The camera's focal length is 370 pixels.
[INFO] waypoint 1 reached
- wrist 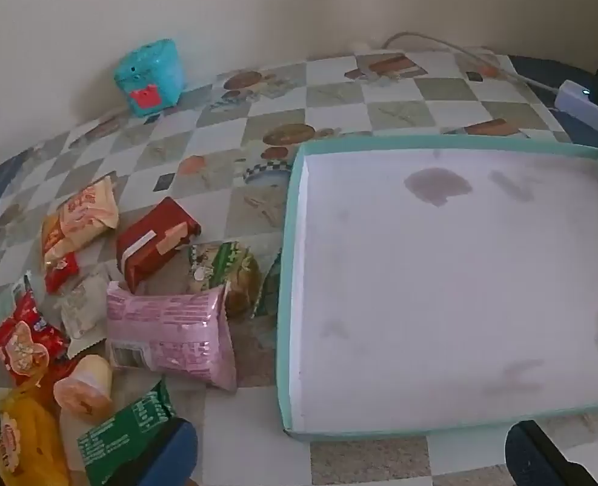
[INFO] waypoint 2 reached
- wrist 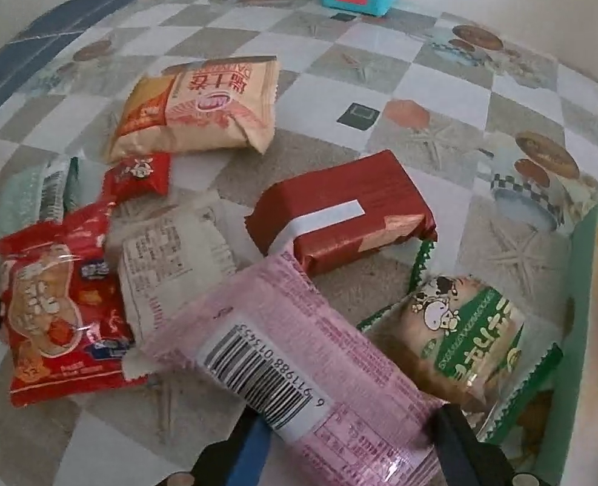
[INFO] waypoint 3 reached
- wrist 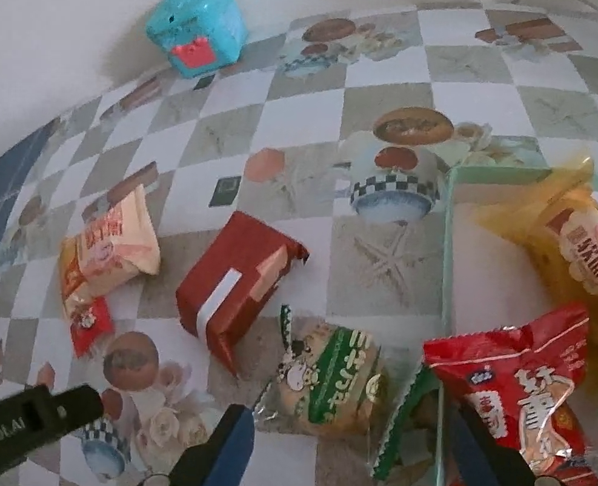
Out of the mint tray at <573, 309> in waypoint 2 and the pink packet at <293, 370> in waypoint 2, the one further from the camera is the mint tray.
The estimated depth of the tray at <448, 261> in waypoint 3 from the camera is 6.3 inches.
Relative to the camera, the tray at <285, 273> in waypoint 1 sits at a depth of 9.1 inches.
